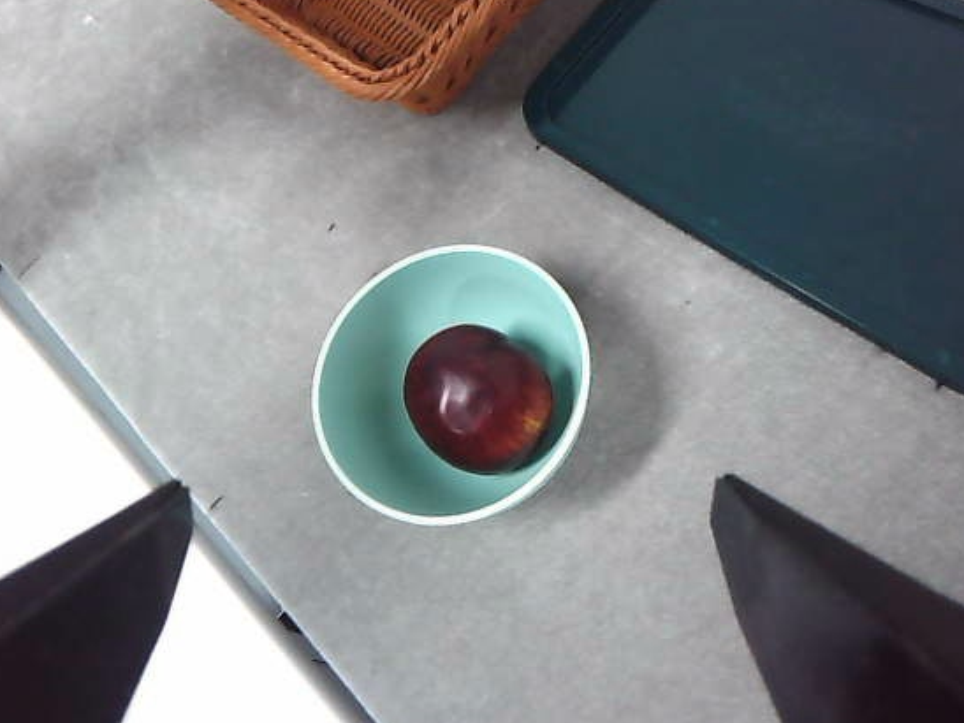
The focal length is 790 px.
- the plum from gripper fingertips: 19.5 centimeters
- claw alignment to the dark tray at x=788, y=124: right 15.9 centimeters, then up 1.9 centimeters
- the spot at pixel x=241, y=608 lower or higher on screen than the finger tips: lower
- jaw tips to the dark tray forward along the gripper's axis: 28.0 centimeters
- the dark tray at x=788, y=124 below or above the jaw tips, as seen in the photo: above
